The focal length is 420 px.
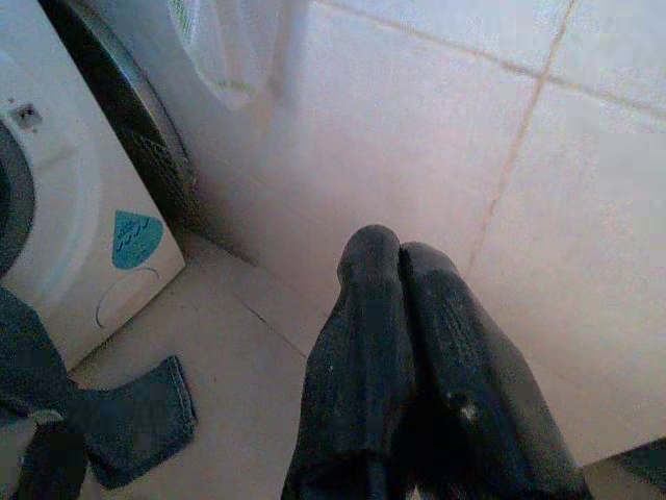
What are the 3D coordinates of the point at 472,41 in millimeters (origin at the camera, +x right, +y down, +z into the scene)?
(95, -140, 284)

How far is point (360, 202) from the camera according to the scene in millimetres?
488

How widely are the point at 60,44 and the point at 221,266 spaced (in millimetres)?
498

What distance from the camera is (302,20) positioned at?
0.36 m

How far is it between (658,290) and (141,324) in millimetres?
791

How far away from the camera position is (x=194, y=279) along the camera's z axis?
33.88 inches

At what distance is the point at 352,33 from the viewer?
13.44 inches

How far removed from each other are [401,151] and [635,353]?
27.9 cm

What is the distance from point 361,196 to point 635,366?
1.024 feet

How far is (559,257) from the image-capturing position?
358mm

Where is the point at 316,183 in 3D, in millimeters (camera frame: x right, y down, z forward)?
(-20, -78, 524)

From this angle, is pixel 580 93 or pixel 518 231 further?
pixel 518 231

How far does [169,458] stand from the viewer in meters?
0.67

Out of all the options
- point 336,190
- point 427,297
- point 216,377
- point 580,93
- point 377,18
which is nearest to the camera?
point 427,297

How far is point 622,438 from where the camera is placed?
466 mm

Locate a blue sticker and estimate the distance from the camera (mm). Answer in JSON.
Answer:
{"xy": [135, 240], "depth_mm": 673}

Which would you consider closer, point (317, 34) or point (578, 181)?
point (578, 181)

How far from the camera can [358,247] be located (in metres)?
0.09
